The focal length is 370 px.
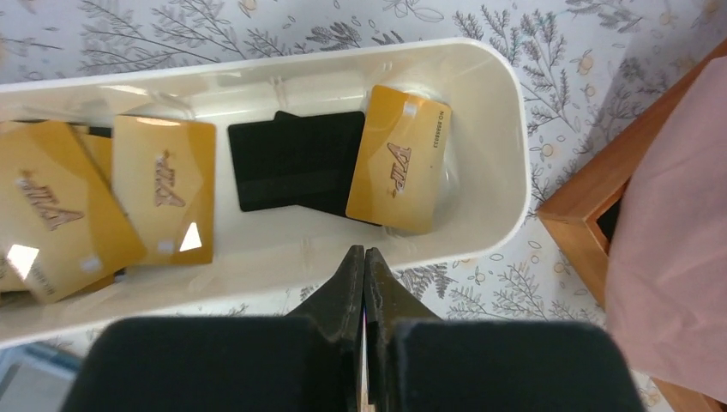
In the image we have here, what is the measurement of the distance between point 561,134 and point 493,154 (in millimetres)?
98

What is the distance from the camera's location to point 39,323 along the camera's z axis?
0.554ft

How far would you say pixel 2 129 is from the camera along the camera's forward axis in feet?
0.60

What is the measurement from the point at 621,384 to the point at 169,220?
234 mm

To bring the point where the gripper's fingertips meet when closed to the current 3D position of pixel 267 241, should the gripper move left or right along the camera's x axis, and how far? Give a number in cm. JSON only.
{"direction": "left", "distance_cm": 6.4}

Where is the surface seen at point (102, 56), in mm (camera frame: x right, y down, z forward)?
(-153, -89, 211)

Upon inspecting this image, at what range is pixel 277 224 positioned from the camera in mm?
240

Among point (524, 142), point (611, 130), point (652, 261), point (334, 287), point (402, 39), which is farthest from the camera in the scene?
point (611, 130)

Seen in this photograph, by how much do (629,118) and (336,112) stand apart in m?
0.22

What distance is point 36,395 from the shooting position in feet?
0.70

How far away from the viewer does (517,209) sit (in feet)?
0.62

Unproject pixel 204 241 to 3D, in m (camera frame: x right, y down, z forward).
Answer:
(-0.099, 0.019, 0.226)

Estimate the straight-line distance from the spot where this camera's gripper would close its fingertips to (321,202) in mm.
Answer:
97

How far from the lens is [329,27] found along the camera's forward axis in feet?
0.76

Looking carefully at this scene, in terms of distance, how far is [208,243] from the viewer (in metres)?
0.23

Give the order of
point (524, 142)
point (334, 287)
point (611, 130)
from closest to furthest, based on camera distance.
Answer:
point (334, 287)
point (524, 142)
point (611, 130)

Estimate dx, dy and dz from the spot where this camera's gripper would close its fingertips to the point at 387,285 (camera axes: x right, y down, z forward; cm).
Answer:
(0.6, 0.2, -4.8)

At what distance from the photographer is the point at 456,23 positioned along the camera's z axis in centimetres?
24.7

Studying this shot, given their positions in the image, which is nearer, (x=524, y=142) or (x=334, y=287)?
(x=334, y=287)

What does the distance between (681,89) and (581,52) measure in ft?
0.26

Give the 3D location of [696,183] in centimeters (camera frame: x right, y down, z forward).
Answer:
(17.9, -1.5, 19.9)

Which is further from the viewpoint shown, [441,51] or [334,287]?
[441,51]

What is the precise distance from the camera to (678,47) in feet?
0.92

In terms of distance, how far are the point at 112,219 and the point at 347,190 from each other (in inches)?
5.33

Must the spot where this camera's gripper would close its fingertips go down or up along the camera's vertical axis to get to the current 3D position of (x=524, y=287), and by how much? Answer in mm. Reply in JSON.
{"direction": "down", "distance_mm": 40}

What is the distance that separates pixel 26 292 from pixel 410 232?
0.22 m
